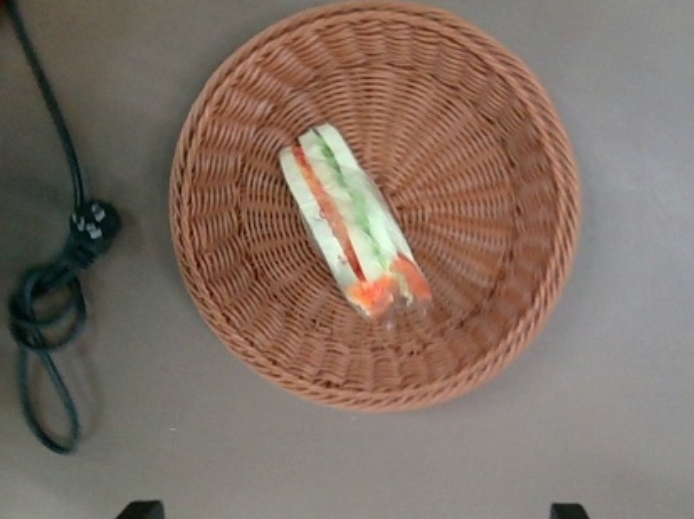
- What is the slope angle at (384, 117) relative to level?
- Around 1 deg
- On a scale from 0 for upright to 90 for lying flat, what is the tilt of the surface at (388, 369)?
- Around 37 deg
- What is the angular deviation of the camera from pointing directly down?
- Around 12 deg
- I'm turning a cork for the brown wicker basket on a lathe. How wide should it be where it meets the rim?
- Around 0.274 m
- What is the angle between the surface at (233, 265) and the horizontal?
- Around 55 deg
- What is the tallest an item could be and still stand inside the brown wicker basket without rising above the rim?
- Around 0.042 m
